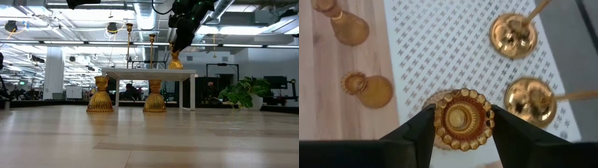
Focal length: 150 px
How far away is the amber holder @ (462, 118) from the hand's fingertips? 0.4 inches.
